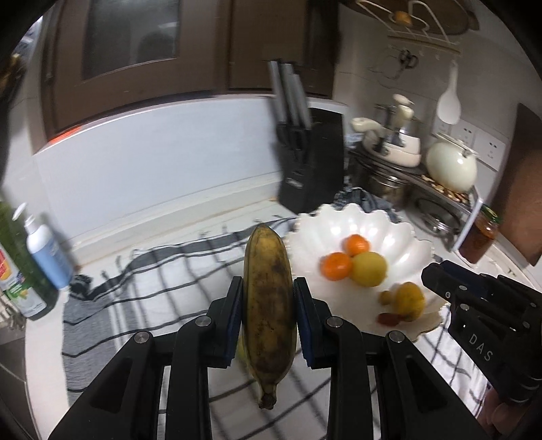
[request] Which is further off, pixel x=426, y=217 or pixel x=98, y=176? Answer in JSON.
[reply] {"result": "pixel x=426, y=217"}
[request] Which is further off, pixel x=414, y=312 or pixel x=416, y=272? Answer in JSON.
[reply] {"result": "pixel x=416, y=272"}
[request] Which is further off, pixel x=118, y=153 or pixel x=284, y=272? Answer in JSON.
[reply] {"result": "pixel x=118, y=153"}
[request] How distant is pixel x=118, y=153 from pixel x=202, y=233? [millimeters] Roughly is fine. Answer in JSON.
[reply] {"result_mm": 230}
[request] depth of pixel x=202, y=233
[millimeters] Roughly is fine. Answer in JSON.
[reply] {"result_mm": 406}
